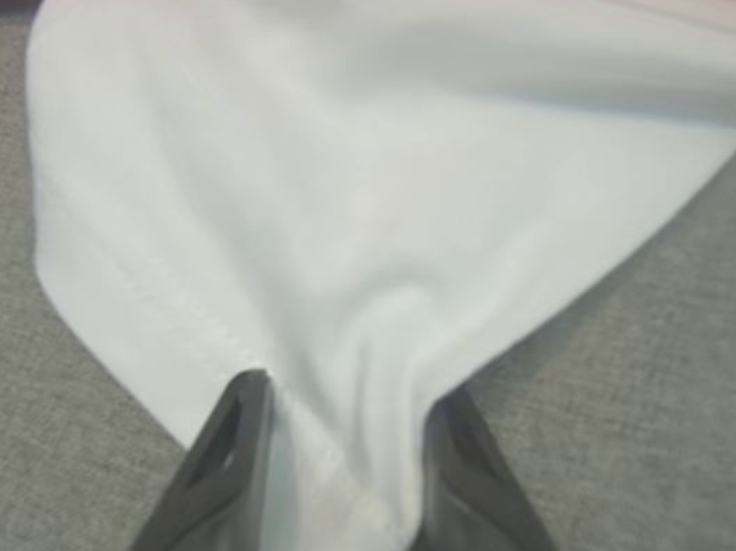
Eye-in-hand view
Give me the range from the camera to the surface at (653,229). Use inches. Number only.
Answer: 3.5
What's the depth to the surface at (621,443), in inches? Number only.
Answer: 3.3
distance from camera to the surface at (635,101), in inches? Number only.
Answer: 3.6
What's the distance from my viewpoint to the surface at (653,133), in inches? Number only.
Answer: 3.6
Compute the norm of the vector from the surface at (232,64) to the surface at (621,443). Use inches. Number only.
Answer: 3.1
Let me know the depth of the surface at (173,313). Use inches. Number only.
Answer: 3.8
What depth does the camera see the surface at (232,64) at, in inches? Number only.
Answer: 4.2
